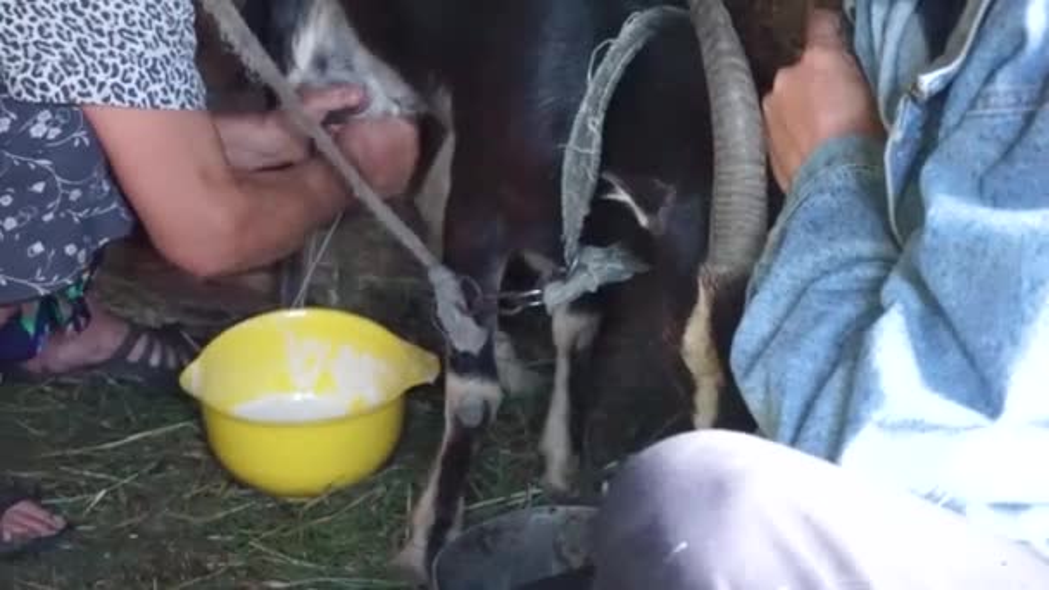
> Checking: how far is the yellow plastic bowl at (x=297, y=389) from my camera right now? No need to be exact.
It's about 2.55 meters away.
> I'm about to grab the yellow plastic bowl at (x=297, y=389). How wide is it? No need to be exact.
That'd be about 0.24 meters.
